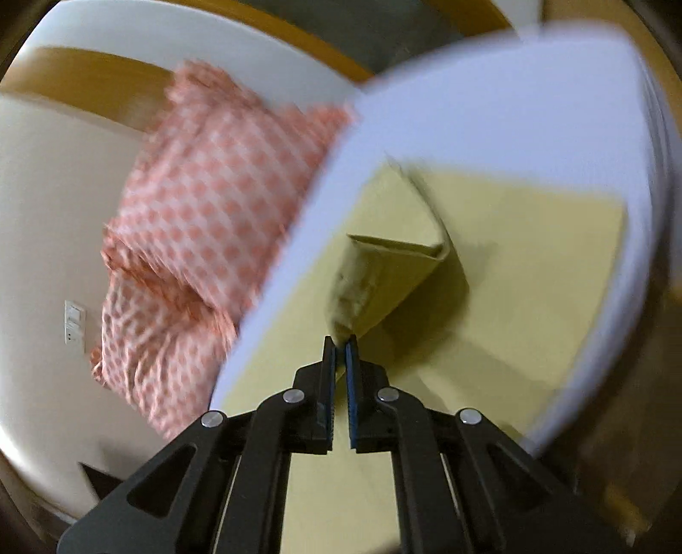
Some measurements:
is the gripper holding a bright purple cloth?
no, it's yellowish-green
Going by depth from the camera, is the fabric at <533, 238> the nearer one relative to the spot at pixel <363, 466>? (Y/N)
Y
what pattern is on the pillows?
reddish-pink repeating spots on a pale background
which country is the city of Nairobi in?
Nairobi is in Kenya.
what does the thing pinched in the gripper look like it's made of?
It looks like thin woven fabric.
